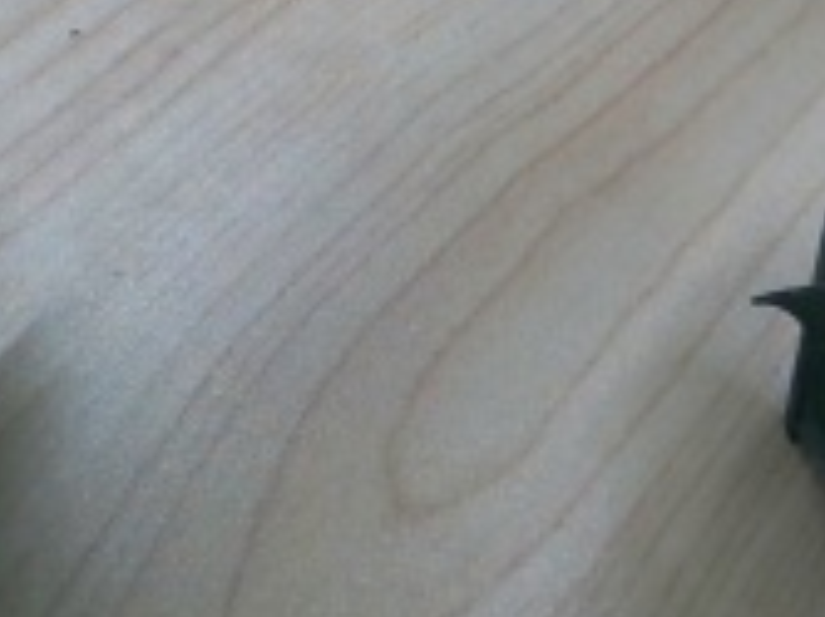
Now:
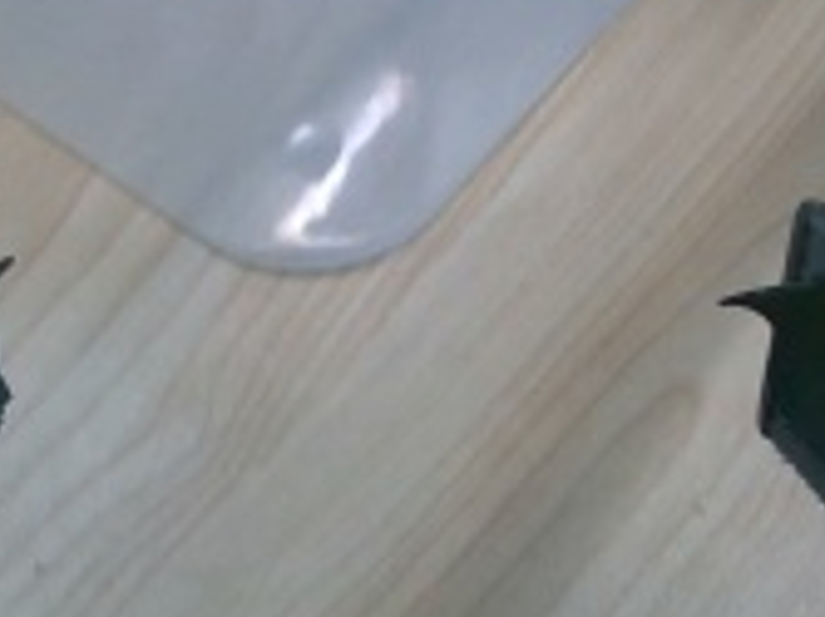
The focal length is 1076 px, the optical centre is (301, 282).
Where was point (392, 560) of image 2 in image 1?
[573, 54]
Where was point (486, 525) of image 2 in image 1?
[701, 23]
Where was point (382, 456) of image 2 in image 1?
out of view
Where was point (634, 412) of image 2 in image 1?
out of view
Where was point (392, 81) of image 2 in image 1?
out of view
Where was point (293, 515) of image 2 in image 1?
out of view
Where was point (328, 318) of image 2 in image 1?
out of view
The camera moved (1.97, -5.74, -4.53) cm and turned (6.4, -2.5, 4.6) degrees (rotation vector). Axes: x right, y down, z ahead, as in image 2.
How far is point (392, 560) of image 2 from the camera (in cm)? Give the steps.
Same point in image 1: (573, 54)
Lens distortion: small
Without the rotation = (573, 54) rotated by (-6.4, 2.5, -4.6) degrees = (604, 153)
Parallax in y = 153 - 560 = -407 px
Pixels from centre = 153 - 282 = -129 px
Depth = (focal length × move down - pixels from centre × move ahead) / parallax = (1076 × (-5.74) - (-129) × (-4.53)) / (-407) = (-6176.24 - 584.37) / (-407) = -6760.61 / (-407) = 16.6 cm
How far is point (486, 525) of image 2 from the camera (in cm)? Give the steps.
Same point in image 1: (701, 23)
Lens distortion: small
Without the rotation = (701, 23) rotated by (-6.4, 2.5, -4.6) degrees = (728, 111)
Parallax in y = 111 - 525 = -414 px
Pixels from centre = 111 - 282 = -171 px
Depth = (focal length × move down - pixels from centre × move ahead) / parallax = (1076 × (-5.74) - (-171) × (-4.53)) / (-414) = (-6176.24 - 774.63) / (-414) = -6950.87 / (-414) = 16.8 cm
